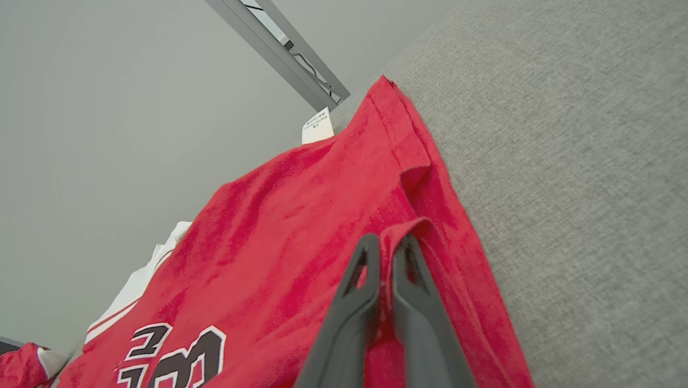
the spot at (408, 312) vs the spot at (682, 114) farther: The spot at (682, 114)
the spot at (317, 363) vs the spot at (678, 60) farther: The spot at (678, 60)
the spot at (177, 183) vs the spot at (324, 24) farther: The spot at (177, 183)
